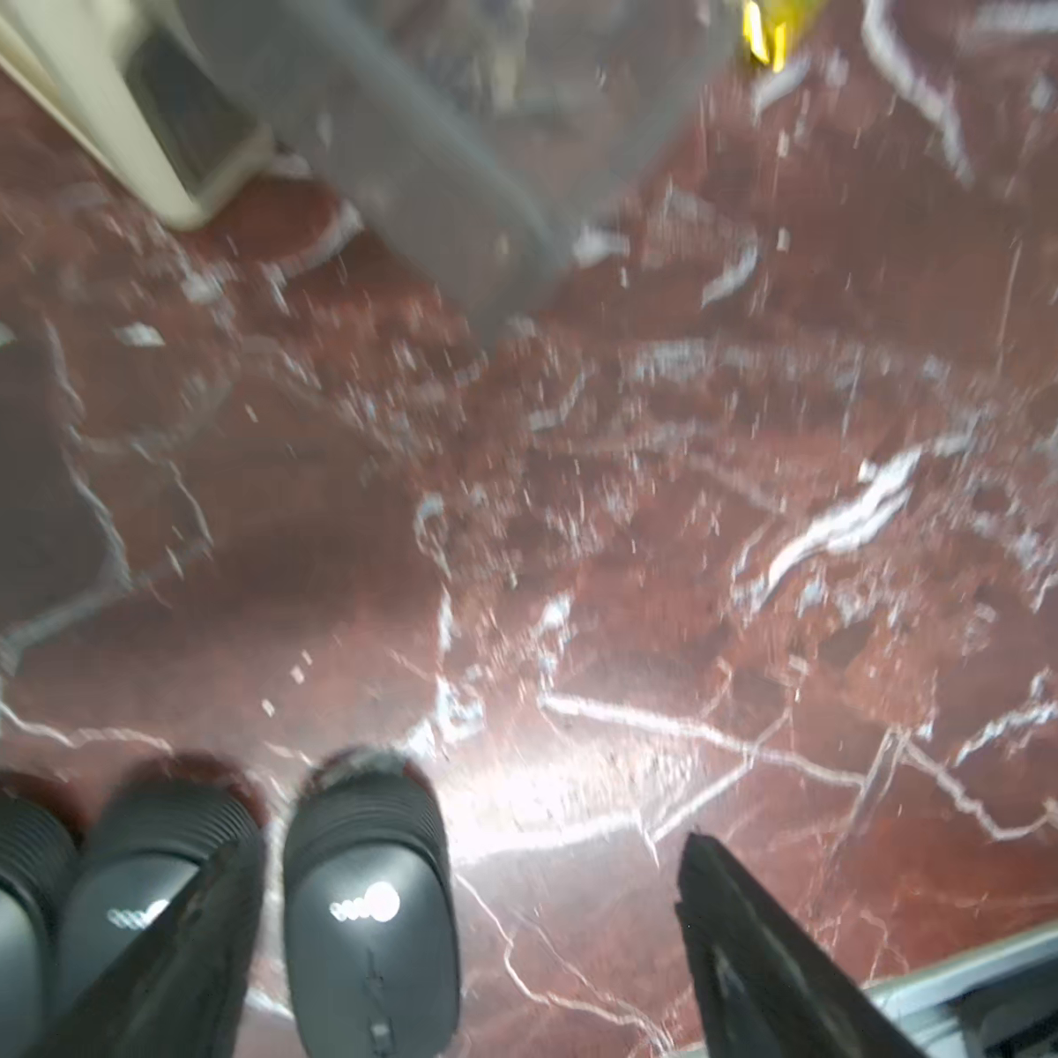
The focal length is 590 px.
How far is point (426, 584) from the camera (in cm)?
23.1
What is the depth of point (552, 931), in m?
0.230
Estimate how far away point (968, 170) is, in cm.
27.3
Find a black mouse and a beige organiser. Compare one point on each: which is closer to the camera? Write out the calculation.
Black mouse: pixel (371, 916), depth ≈ 19.3 cm
Beige organiser: pixel (65, 46), depth ≈ 14.2 cm
Compare the depths: 14.2 < 19.3
Closer to the camera: beige organiser
